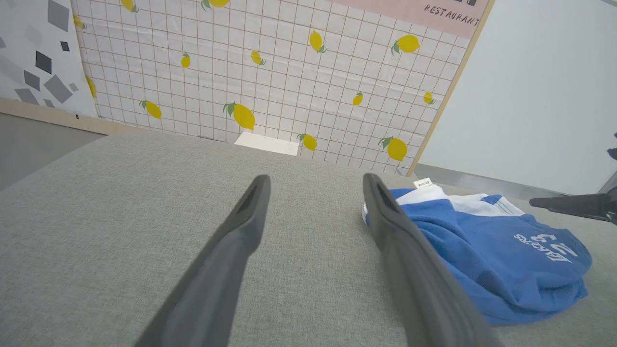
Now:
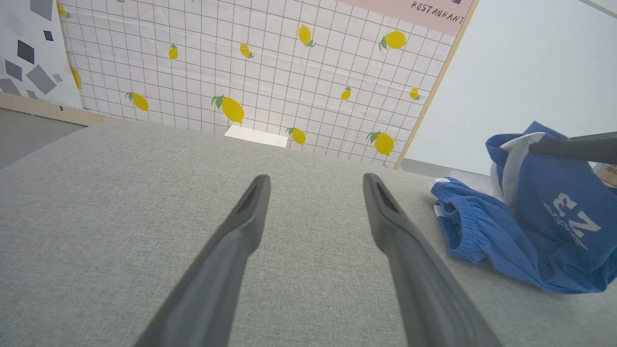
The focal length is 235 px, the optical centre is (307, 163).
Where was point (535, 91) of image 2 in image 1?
[553, 93]
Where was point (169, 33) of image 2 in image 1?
[182, 42]
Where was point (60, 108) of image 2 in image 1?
[76, 116]
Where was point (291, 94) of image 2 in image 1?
[302, 100]
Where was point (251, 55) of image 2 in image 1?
[263, 62]
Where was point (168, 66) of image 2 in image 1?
[181, 74]
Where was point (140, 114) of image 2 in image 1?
[154, 122]
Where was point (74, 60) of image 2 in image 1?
[89, 70]
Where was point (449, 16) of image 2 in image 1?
[463, 19]
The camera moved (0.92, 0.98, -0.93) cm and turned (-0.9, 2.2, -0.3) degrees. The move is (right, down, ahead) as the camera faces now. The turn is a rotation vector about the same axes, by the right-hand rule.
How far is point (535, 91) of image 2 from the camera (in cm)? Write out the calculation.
Same point in image 1: (553, 93)
Lens distortion: too large to triangulate
Depth by eye ≈ 95.0 cm
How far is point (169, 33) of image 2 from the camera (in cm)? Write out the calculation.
Same point in image 1: (182, 42)
Lens distortion: small
Without the rotation = (182, 42) rotated by (0.9, -2.2, 0.3) degrees = (170, 34)
Parallax in x = 170 - 169 = 1 px, too small to triangulate
Depth by eye ≈ 73.0 cm
